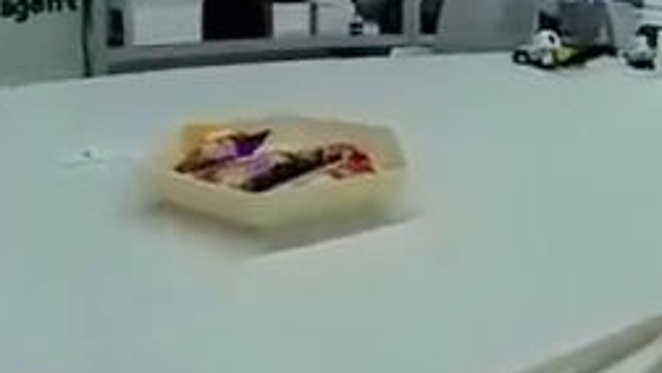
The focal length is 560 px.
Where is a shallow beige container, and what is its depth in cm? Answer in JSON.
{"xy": [316, 200], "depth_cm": 34.6}
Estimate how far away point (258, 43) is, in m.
2.259
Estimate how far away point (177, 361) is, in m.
0.212
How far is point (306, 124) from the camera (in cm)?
50.8
